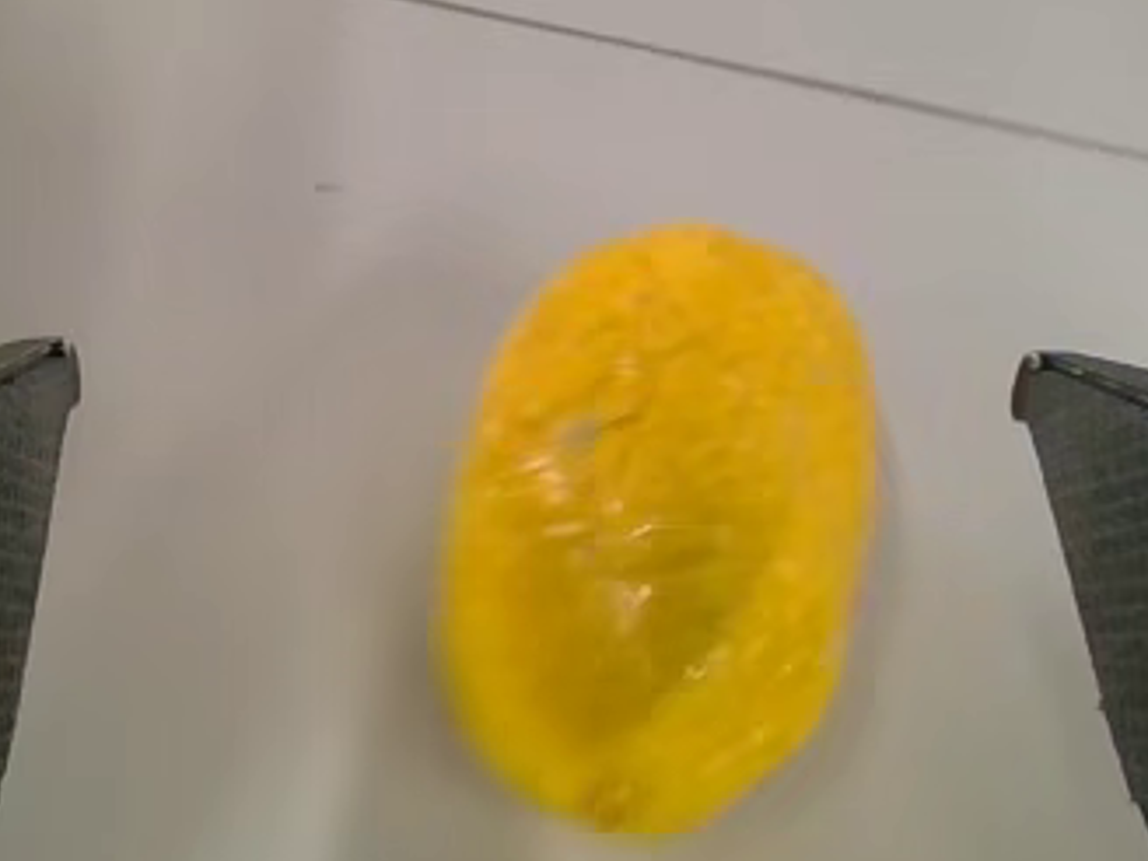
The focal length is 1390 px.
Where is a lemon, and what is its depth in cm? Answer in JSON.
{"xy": [666, 523], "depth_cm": 13.9}
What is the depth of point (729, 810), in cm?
15.2
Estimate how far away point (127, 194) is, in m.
0.200
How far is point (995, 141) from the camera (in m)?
0.235
